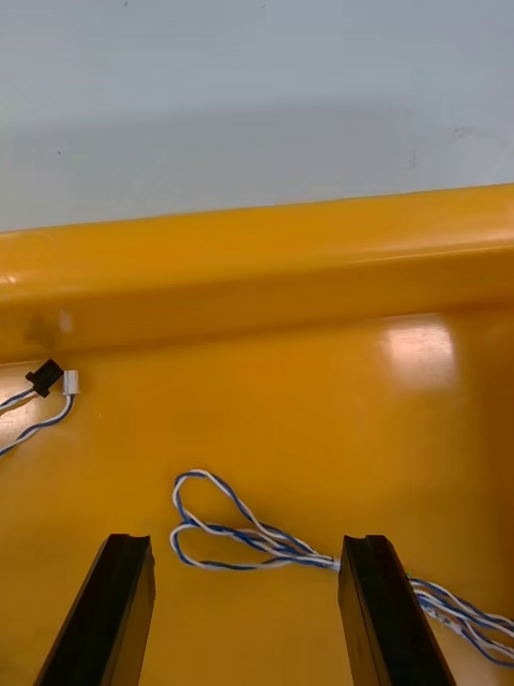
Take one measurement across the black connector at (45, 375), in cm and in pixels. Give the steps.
Real size ≈ 1.1 cm
Opposite edges: (32, 389), (57, 364)
Size in pixels = √((57 - 32)² + (389 - 364)²) = 35 px
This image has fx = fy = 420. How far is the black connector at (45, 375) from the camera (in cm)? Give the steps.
Depth = focal length · real size / size in pixels = 420 · 1.1 / 35 = 13.2 cm
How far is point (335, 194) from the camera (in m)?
0.162
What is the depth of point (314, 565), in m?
0.143
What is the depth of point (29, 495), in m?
0.141
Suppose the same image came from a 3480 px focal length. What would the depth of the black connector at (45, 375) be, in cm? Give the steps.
Depth = focal length · real size / size in pixels = 3480 · 1.1 / 35 = 109.4 cm
